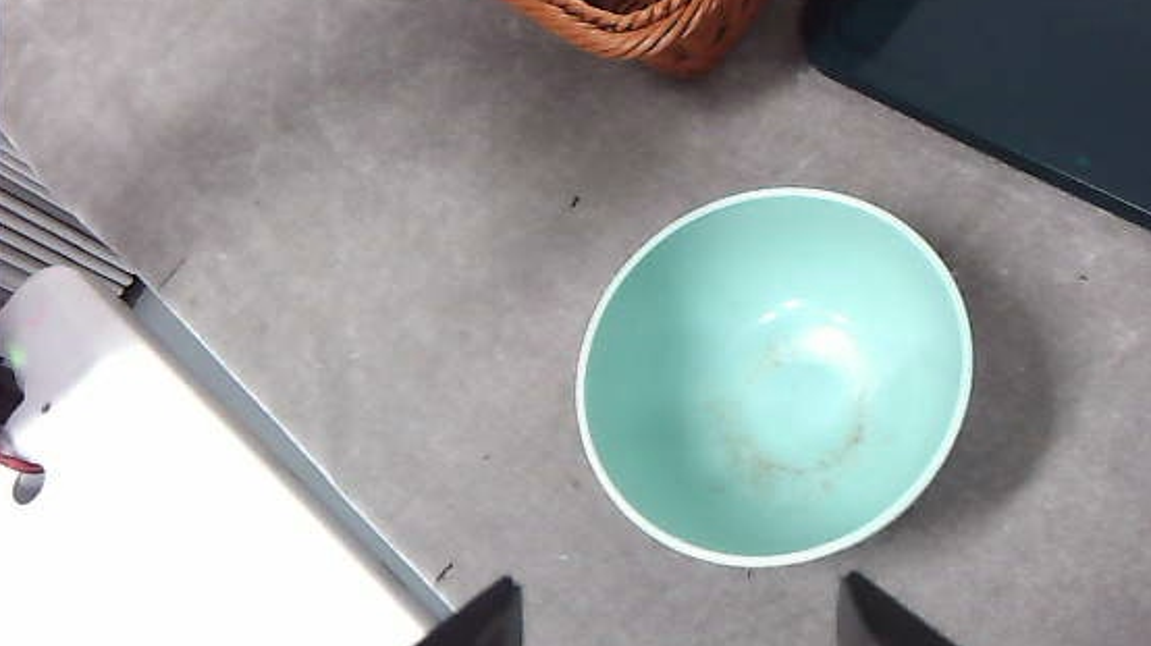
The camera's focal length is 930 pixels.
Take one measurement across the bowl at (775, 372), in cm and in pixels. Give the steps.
Physical size ≈ 11.7 cm
Opposite edges: (578, 378), (971, 378)
Size in the image = 971 - 578 = 393 px
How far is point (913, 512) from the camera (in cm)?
30.4
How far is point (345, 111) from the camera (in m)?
0.448
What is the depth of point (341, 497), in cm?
38.1
